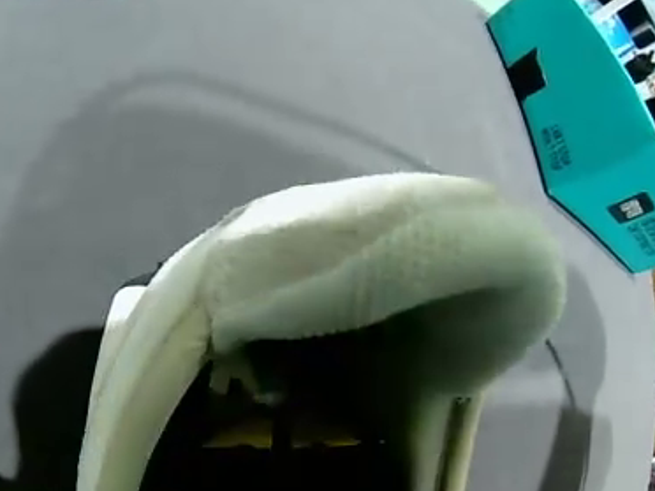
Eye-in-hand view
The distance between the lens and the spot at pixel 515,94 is 37.9 centimetres.
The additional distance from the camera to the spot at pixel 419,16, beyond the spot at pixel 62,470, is 23.6 centimetres.
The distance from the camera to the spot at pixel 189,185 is 15.0 centimetres.
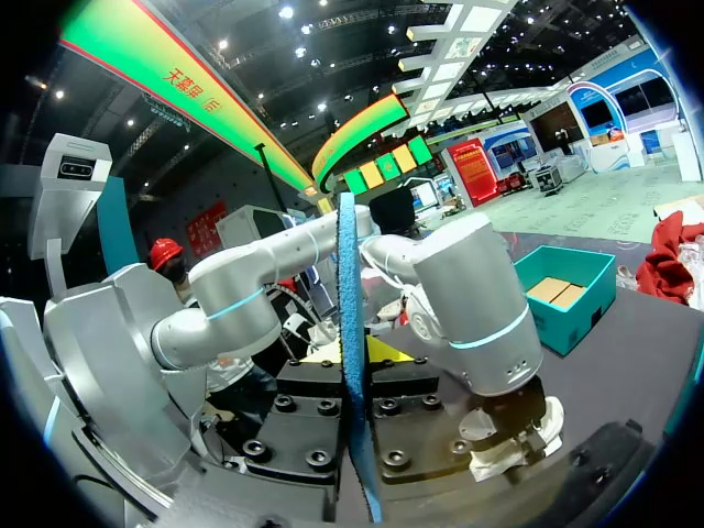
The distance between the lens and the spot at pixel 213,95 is 373.3 centimetres.
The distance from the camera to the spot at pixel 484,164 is 716.0 centimetres.
